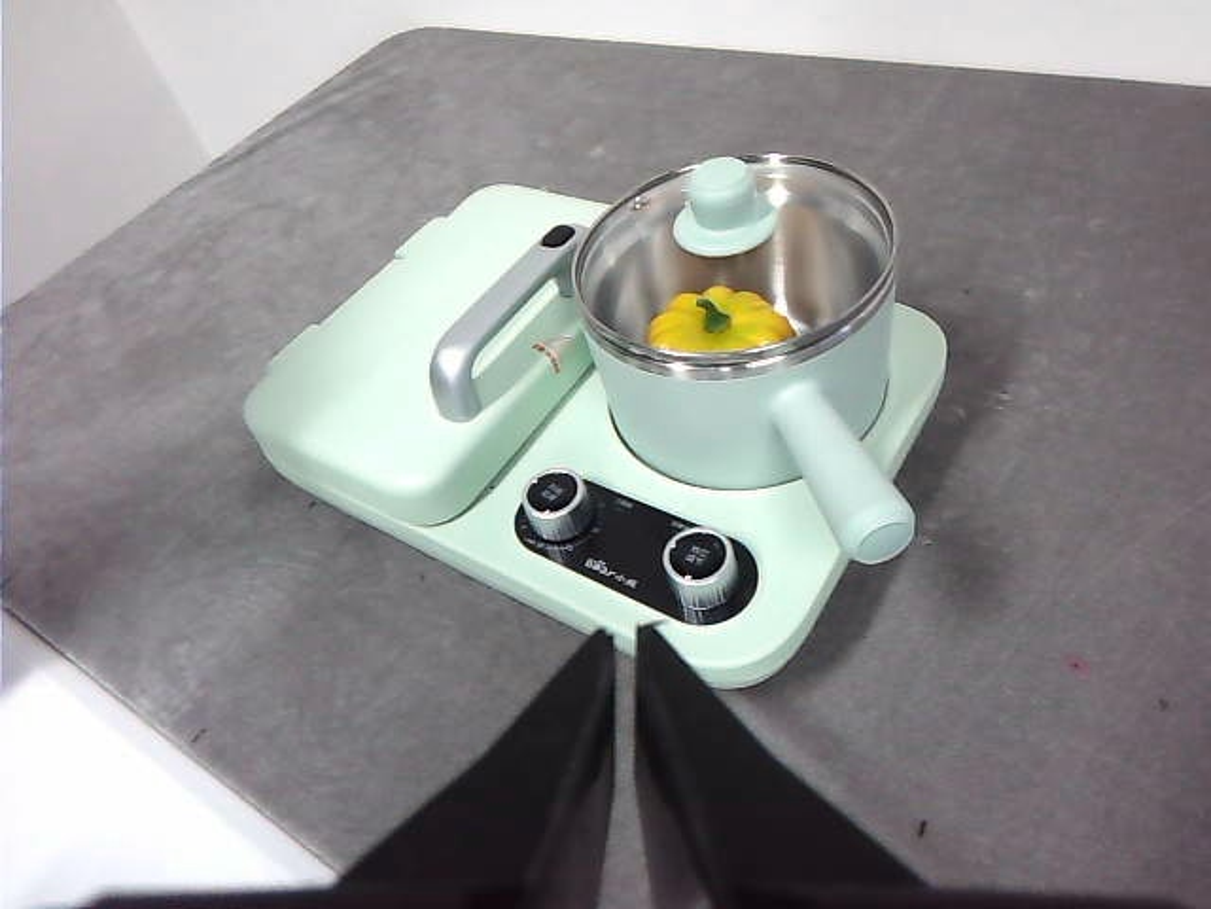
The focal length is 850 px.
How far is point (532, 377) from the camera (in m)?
0.477
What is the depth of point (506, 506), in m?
0.455
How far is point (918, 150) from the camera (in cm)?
68.8
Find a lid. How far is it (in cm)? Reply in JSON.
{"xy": [797, 231], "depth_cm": 42.9}
